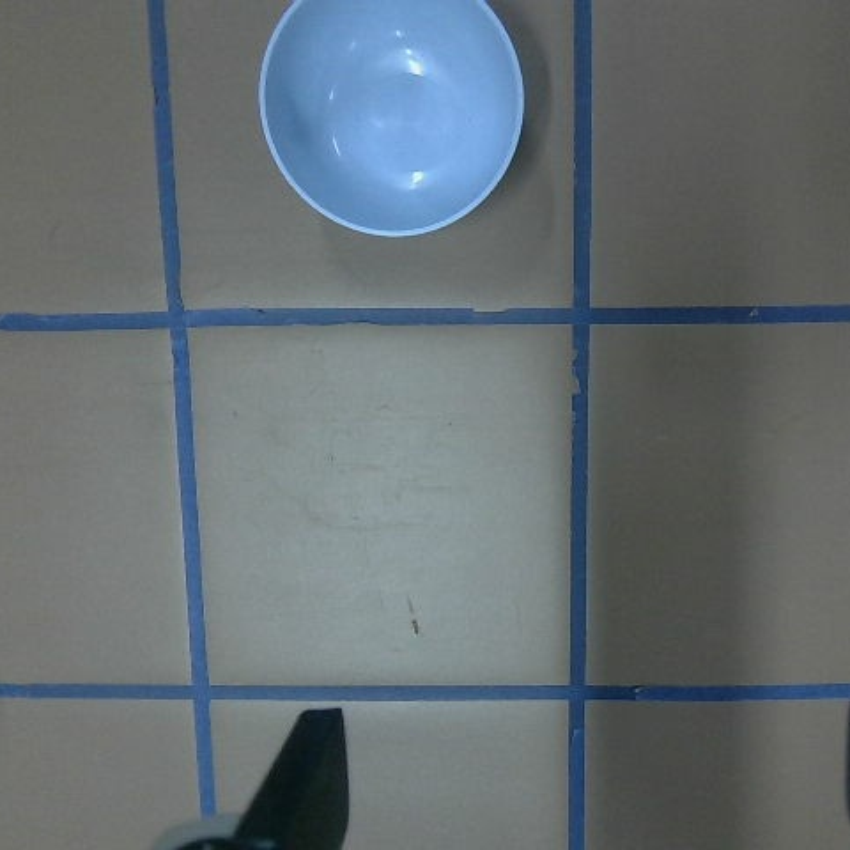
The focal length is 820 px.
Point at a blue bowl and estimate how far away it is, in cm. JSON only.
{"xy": [390, 98], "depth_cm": 45.9}
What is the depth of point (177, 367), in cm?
49.7
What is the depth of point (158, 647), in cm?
52.5
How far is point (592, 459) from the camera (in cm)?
50.3
